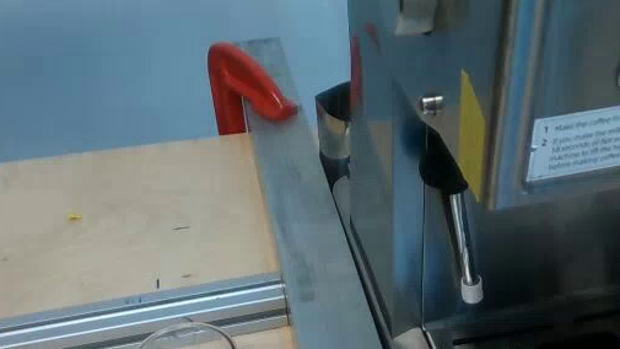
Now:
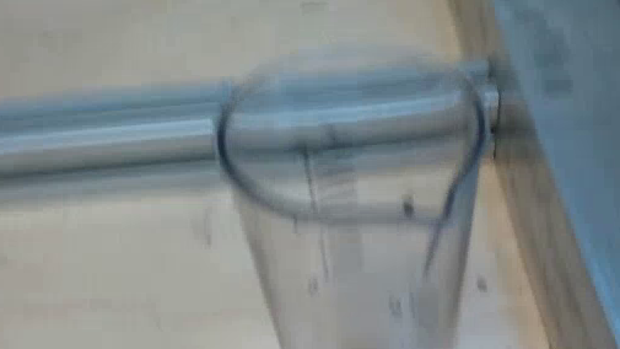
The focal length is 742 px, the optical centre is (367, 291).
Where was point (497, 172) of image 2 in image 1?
[291, 333]
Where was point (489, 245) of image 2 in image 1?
out of view
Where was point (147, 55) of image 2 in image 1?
[74, 268]
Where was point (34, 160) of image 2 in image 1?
out of view
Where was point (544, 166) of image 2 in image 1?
[297, 342]
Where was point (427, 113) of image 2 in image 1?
[246, 305]
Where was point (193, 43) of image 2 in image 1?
[104, 257]
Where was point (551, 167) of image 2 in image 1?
[299, 344]
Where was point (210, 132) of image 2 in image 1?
[121, 327]
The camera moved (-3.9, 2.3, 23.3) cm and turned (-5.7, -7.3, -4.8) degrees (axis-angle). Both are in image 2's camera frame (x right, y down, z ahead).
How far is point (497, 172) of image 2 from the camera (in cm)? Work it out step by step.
Match in image 1: (291, 333)
Lens distortion: small
Without the rotation = (291, 333) rotated by (5.7, 7.3, 4.8) degrees = (386, 257)
Shift in x = 386 - 497 = -111 px
Pixels from centre = 386 - 367 = 19 px
Depth = (focal length * move right - pixels from centre * move ahead) / shift = (742 * (-3.9) - 19 * 23.3) / (-111) = (-2893.8 - 442.7) / (-111) = -3336.5 / (-111) = 30.1 cm
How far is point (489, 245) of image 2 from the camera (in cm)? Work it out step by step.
Match in image 1: out of view, so can't triangulate
Depth by eye ~ 27.5 cm
